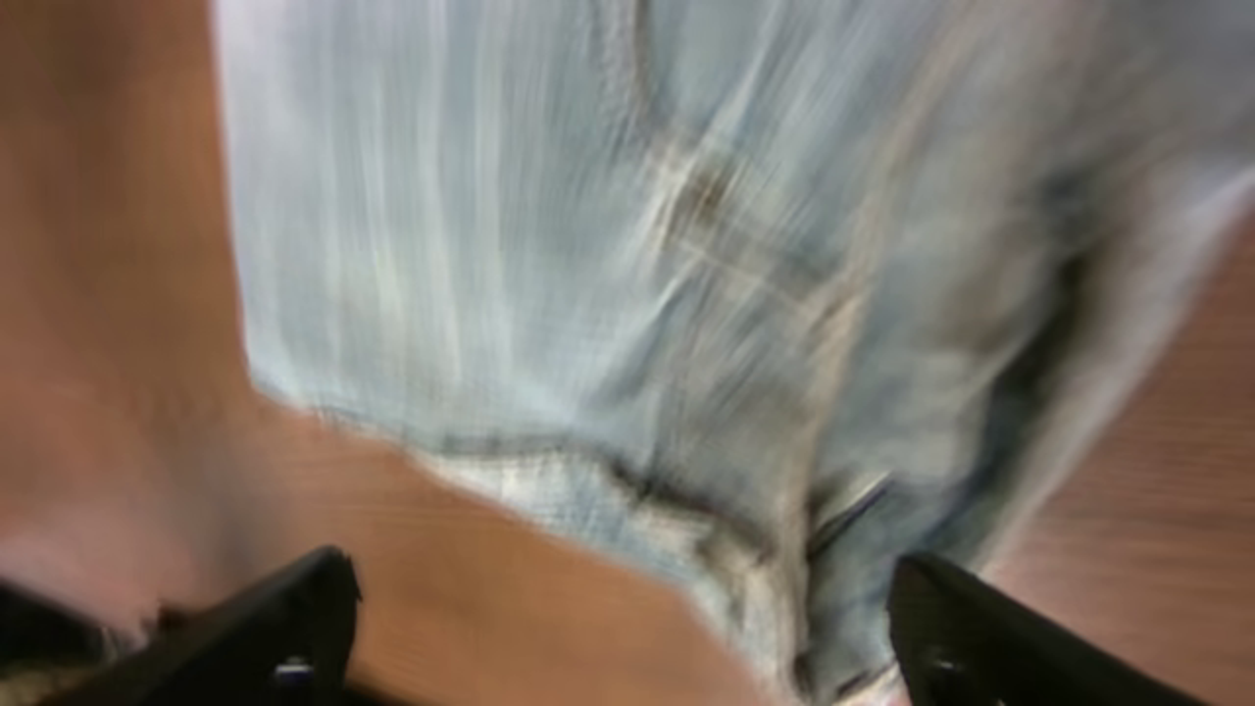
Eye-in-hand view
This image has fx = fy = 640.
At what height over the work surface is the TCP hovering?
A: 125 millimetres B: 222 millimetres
A: 125 millimetres
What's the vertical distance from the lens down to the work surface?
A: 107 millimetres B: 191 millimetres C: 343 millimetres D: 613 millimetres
B: 191 millimetres
